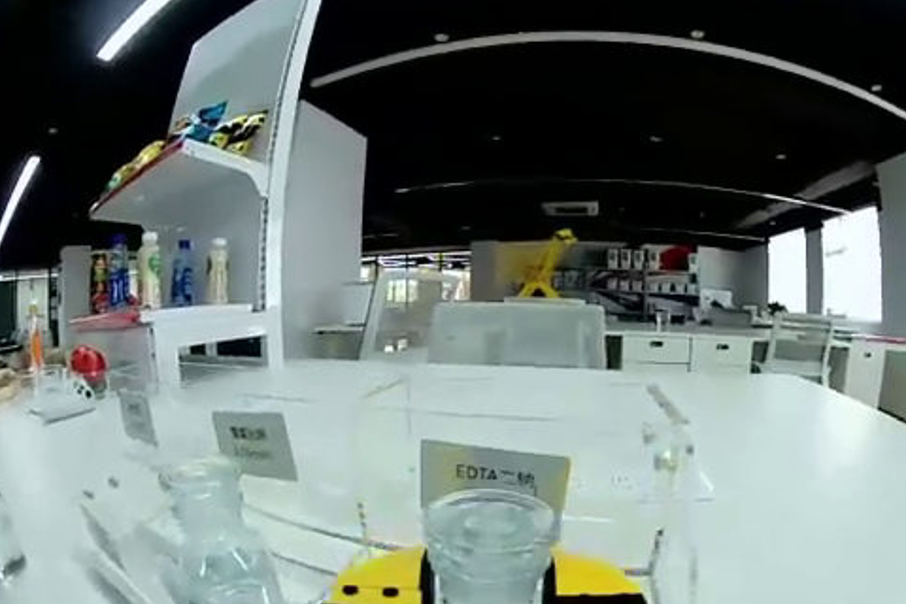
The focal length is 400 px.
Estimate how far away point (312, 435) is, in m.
0.149
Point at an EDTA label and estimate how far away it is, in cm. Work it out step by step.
Pixel: (495, 472)
Edges: (420, 474), (569, 480)
Size in the image = sqrt((569 - 420)^2 + (480 - 474)^2) = 149 px
Real size: about 5.0 cm
Depth = focal length * real size / size in the image = 400 * 5.0 / 149 = 13.4 cm
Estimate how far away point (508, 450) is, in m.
0.127
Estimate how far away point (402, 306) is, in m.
1.401
